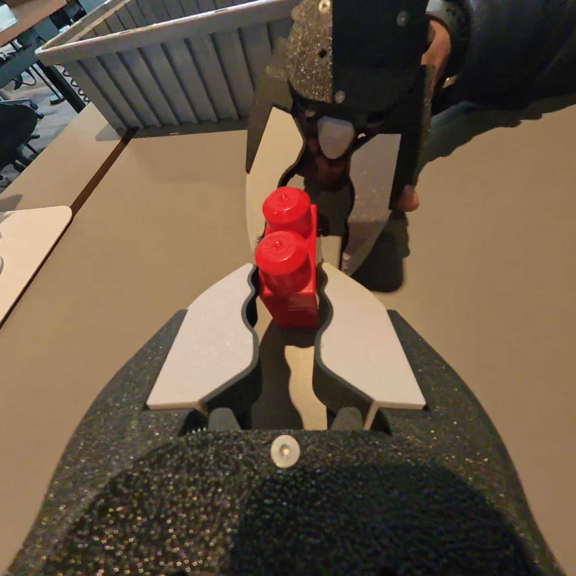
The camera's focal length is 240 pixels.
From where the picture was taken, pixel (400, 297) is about 0.17 meters away.
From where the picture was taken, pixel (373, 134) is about 0.14 meters away.
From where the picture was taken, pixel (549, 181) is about 0.19 meters away.
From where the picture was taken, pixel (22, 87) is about 3.25 meters away.
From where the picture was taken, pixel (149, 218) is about 0.27 meters away.
